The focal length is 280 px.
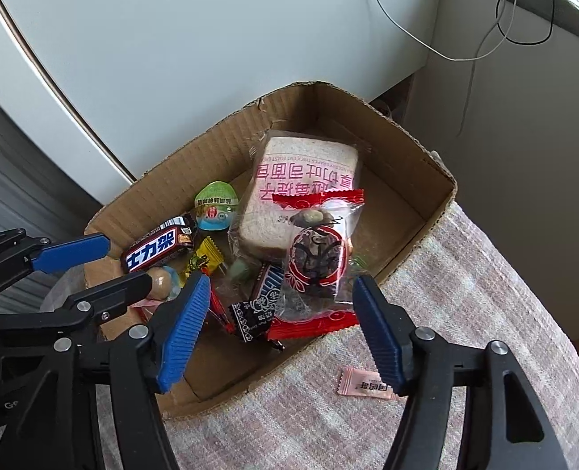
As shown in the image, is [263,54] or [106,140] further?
[263,54]

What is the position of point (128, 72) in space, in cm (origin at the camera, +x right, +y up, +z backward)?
(-12.9, 12.7, -16.3)

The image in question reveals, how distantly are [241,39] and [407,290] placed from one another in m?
0.269

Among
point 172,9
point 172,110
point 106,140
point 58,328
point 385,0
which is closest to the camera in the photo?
point 58,328

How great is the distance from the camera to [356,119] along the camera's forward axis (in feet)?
0.722

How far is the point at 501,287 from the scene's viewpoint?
0.190 m

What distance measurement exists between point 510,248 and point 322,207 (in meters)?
0.742

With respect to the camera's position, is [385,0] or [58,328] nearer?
[58,328]

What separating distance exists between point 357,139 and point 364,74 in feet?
0.743

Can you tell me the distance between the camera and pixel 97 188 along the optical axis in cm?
21.1

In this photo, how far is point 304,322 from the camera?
14.6cm

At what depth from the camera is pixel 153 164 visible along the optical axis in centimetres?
25.1

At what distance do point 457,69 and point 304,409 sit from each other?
63.3cm

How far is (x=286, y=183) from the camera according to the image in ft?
0.623

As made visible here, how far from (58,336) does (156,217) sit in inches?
6.43

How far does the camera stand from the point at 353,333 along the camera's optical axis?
0.197m

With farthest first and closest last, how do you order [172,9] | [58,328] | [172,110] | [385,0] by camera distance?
[385,0]
[172,110]
[172,9]
[58,328]

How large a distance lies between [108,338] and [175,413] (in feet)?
0.217

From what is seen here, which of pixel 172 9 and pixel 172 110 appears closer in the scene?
pixel 172 9

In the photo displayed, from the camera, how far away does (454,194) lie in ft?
0.533

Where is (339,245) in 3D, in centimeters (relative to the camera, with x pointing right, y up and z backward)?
(2.6, -0.6, -14.1)

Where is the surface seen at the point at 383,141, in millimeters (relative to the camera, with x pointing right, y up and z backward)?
(79, 76, -210)

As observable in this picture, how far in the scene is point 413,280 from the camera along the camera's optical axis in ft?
0.679
